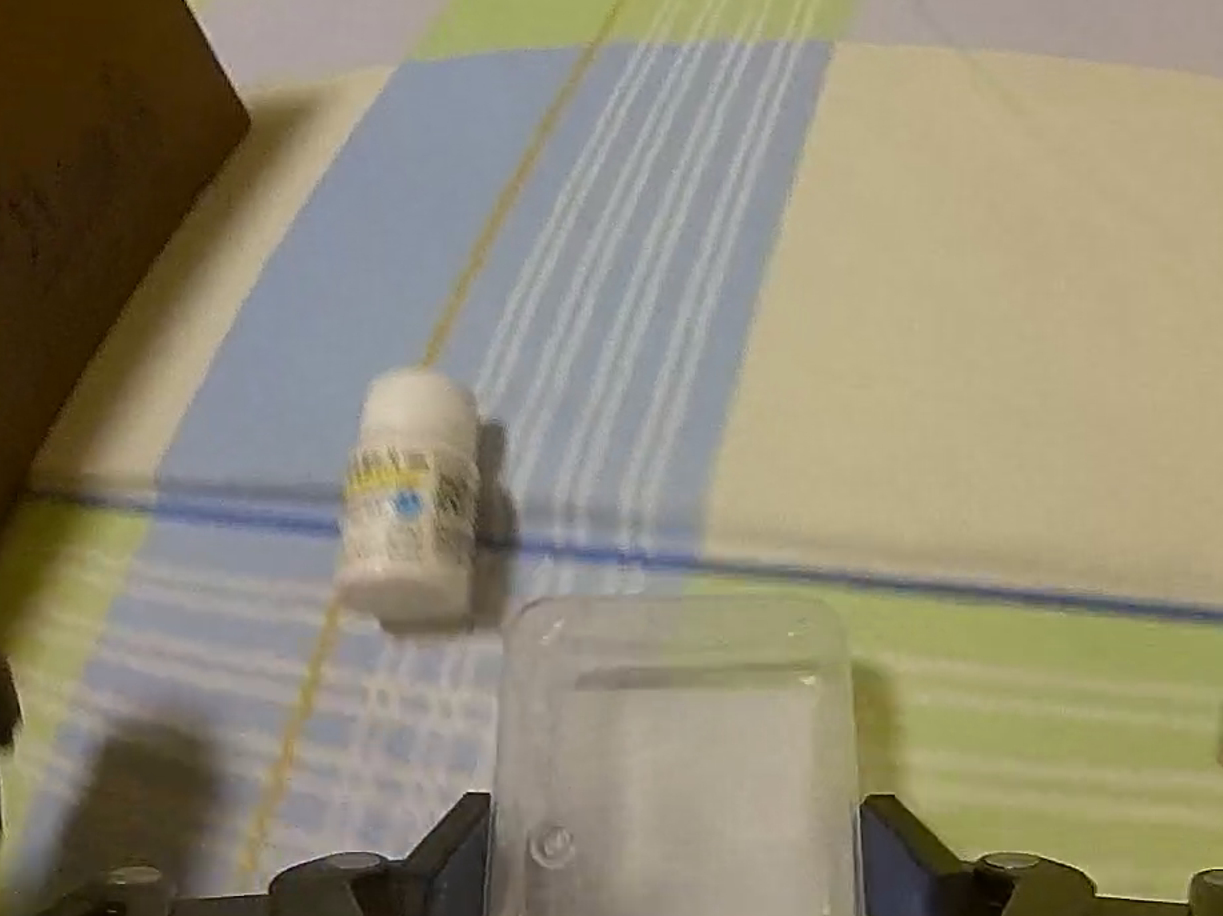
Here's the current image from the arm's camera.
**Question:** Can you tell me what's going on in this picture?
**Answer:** A gripper holds a clear plastic container over a colourful checked and striped cloth, with a small white labelled bottle lying nearby and a brown object at the left edge.

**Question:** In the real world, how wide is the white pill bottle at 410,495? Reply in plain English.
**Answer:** 2.8cm wide.

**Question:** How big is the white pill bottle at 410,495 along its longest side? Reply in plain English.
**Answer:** I'd say 5.3cm.

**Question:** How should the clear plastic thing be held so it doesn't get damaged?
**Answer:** Gently by its sides, without squeezing hard.

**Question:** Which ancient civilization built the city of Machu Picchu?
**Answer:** Machu Picchu was built by the Inca.

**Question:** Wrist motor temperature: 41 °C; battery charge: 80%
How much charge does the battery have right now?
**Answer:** The battery is at 80% charge.

